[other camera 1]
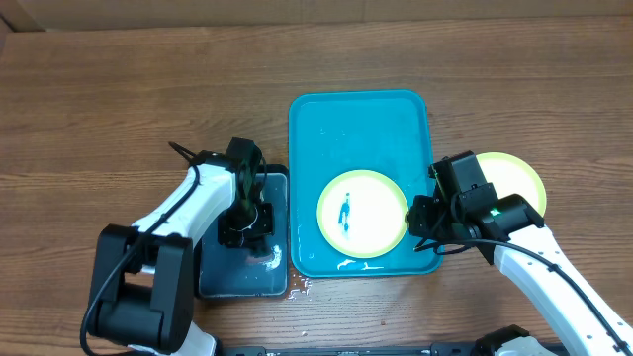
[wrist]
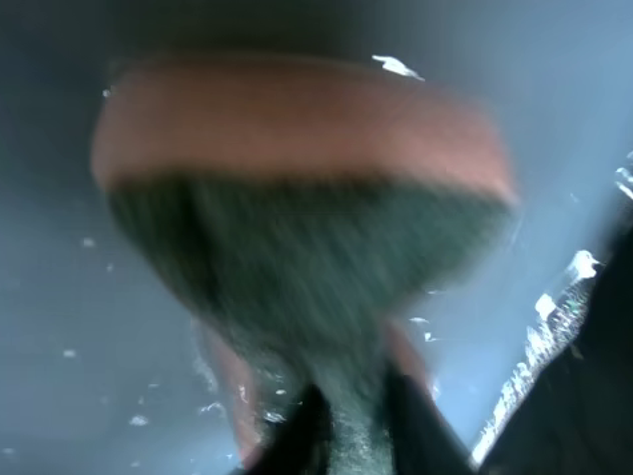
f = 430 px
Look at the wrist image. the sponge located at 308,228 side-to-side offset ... 0.8 cm left
